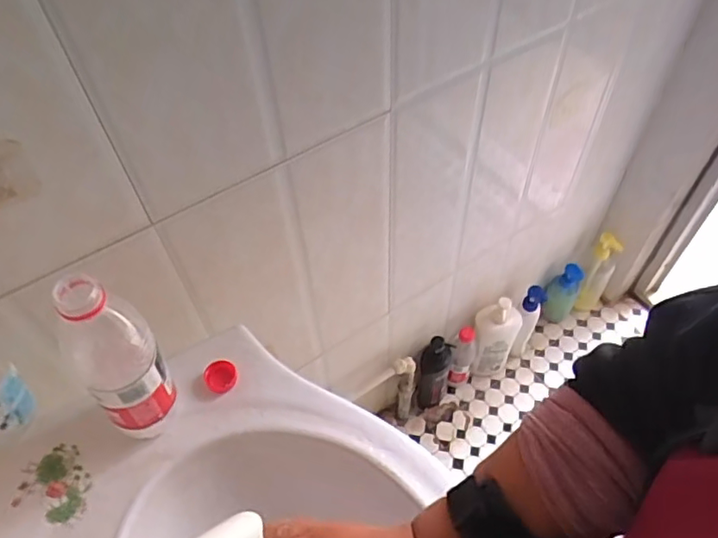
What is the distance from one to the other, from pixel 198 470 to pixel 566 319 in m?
1.20

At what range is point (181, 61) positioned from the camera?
1.614 feet

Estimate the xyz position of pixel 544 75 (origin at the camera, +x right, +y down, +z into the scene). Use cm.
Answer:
(27.2, -28.3, 82.4)

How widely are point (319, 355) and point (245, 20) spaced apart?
24.02 inches

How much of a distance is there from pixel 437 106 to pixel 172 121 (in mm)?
350

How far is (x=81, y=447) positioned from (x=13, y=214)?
0.739ft

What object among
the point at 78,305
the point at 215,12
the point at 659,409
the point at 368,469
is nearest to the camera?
the point at 659,409

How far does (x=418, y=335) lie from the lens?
118.1 centimetres

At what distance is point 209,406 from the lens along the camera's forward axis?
56.4 cm

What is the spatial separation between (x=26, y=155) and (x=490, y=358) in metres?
1.09

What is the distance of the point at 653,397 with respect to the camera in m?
0.32

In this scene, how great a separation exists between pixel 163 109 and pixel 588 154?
0.86 meters

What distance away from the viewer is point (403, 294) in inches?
40.89

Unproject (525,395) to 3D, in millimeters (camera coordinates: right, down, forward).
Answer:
(412, 314, 1399)

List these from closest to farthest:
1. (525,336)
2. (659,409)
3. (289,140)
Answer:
(659,409)
(289,140)
(525,336)

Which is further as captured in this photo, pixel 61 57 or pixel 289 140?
pixel 289 140

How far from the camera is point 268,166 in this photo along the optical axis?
24.30 inches

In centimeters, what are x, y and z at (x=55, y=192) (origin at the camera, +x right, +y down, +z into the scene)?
(-26.3, -6.6, 48.9)

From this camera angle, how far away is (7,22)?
0.38 metres

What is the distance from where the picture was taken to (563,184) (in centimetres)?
114.3

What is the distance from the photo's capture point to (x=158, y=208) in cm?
56.6

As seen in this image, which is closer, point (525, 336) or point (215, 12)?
point (215, 12)

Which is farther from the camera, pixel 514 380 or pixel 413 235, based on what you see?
pixel 514 380
